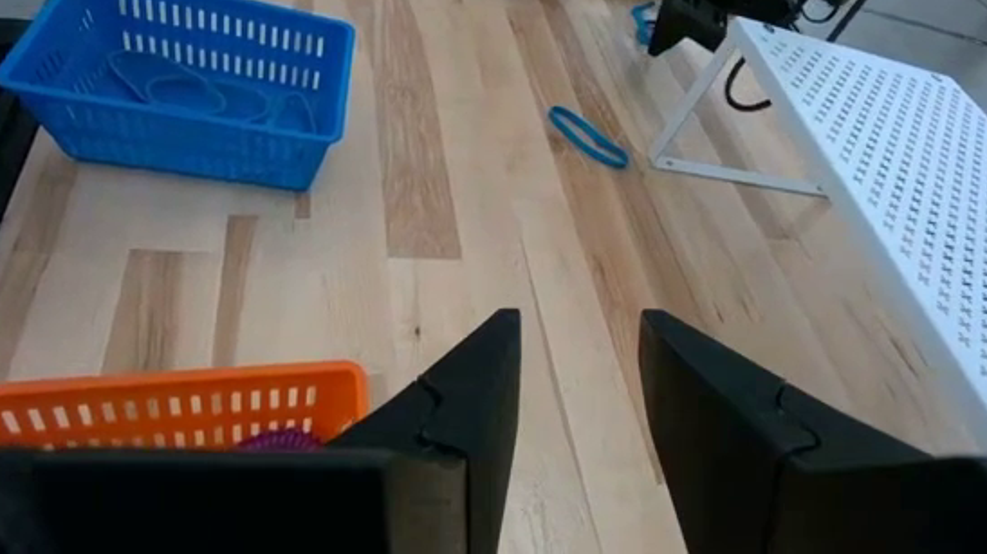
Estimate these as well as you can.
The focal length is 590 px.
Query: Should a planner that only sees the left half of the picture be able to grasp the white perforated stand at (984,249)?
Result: No.
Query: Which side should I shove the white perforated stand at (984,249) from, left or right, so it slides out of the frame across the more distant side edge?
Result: Right.
